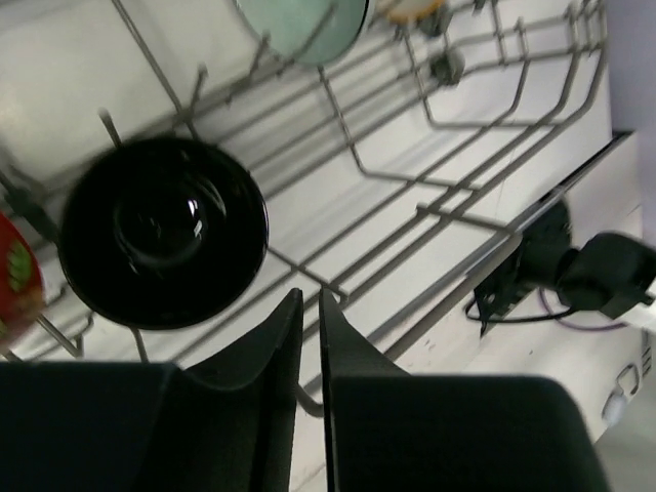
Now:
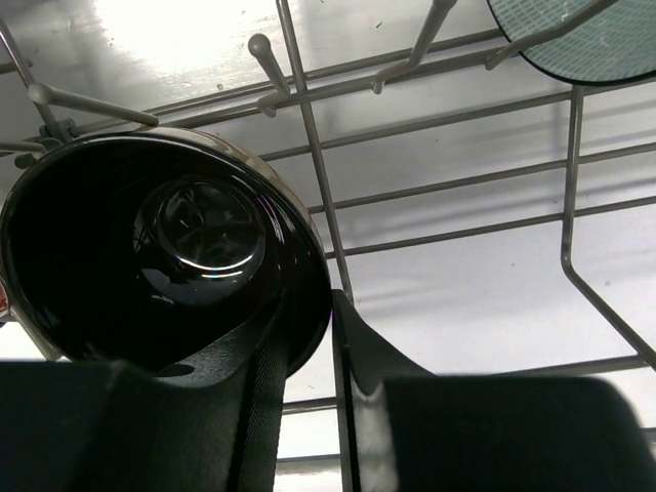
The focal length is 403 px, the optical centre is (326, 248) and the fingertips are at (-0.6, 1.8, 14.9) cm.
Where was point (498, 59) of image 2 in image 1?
[281, 73]
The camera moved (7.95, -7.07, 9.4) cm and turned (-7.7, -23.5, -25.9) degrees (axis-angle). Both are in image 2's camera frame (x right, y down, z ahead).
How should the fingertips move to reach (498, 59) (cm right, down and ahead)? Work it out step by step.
In image 1: (281, 73)
Lens distortion: small
With the camera's turn undone = (281, 73) rotated by (7.7, 23.5, 25.9) degrees = (559, 25)
Disparity in x = 559 − 498 = 61 px
Pixels from centre = 559 − 326 = 233 px
Depth = (focal length × move right − pixels from centre × move ahead) ÷ disparity = (403 × 7.95 − 233 × 9.4) ÷ 61 = (3203.85 − 2190.2) ÷ 61 = 1013.65 ÷ 61 = 16.6 cm
Right of the camera ≈ 7.2 cm
Down from the camera ≈ -7.9 cm
Offset = (right, down, depth) − fingertips = (7.2, -7.9, 16.6) − (-0.6, 1.8, 14.9) = (7.8, -9.7, 1.7) cm
Between the fingers? no
